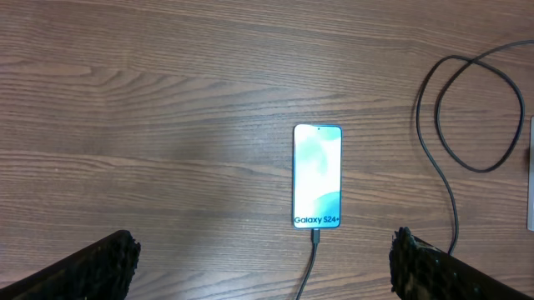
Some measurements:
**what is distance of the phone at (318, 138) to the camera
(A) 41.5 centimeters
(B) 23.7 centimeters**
A

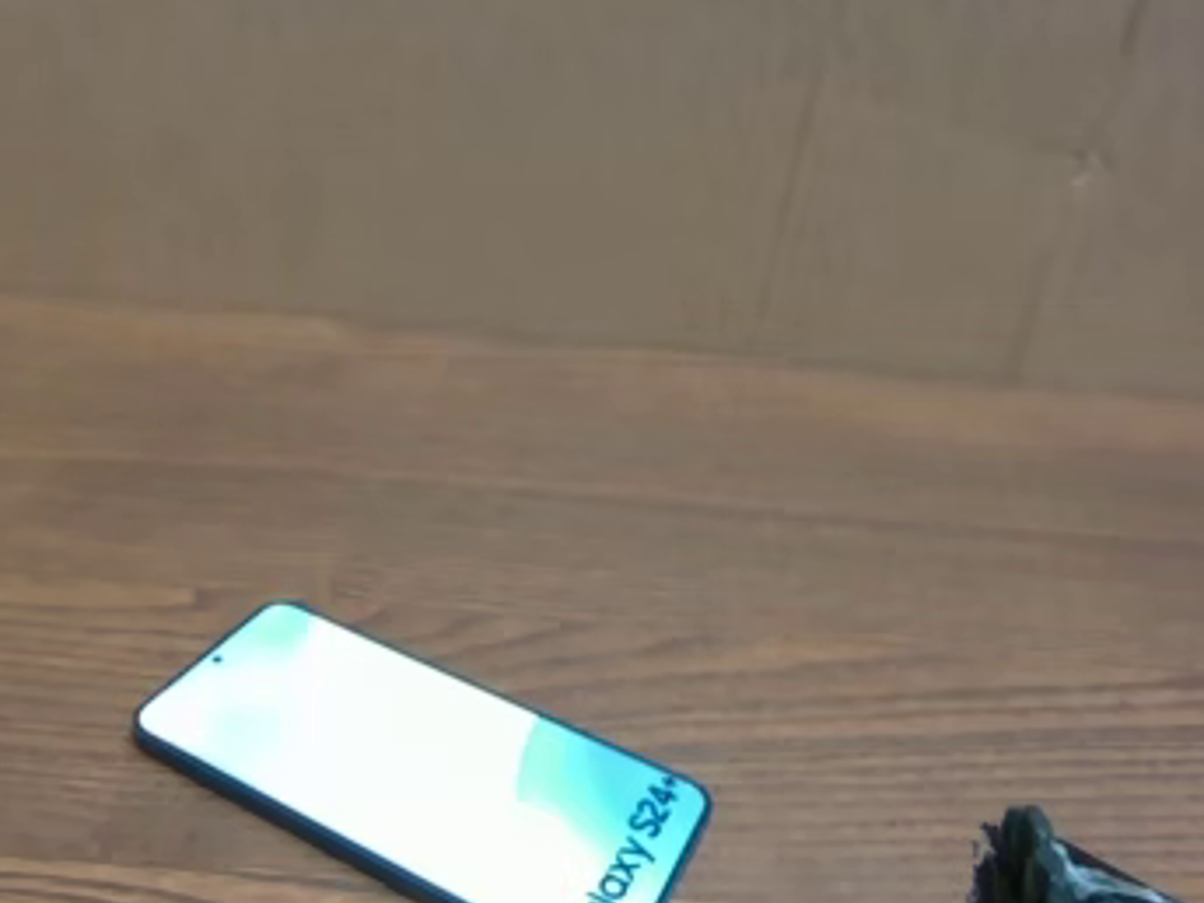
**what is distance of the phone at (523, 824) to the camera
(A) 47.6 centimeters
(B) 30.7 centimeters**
B

